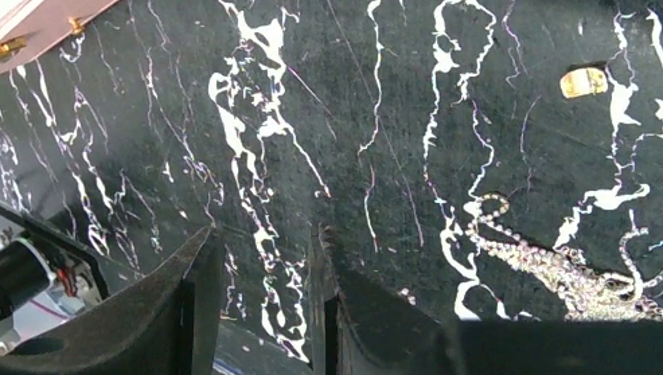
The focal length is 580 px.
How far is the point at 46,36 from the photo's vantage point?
0.310 m

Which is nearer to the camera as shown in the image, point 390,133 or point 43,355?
point 43,355

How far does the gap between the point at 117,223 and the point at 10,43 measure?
0.761 feet

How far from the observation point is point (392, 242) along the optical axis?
30.5 cm

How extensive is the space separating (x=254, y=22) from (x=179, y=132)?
109 mm

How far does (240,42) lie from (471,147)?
126 millimetres

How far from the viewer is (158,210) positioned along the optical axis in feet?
1.400

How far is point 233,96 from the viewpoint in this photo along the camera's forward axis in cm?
31.4

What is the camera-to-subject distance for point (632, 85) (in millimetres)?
200

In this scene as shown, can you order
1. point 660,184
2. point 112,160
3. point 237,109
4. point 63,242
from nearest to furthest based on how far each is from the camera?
point 660,184
point 237,109
point 112,160
point 63,242

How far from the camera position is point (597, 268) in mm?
245

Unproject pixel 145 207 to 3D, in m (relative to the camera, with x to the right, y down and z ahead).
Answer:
(-0.141, 0.015, 0.436)

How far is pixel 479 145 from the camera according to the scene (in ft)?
0.807

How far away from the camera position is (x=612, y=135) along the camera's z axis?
8.38 inches

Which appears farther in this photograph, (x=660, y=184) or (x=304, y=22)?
(x=304, y=22)

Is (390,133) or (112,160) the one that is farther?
(112,160)

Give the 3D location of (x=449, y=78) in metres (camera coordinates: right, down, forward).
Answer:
(0.047, -0.044, 0.237)

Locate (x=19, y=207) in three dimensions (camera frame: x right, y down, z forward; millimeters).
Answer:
(-330, 21, 595)

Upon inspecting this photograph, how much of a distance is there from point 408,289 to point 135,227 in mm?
248

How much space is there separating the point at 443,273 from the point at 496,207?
5.5 centimetres

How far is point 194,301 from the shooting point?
0.367 feet

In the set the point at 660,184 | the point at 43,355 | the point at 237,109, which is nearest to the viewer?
the point at 43,355

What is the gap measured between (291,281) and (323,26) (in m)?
0.179
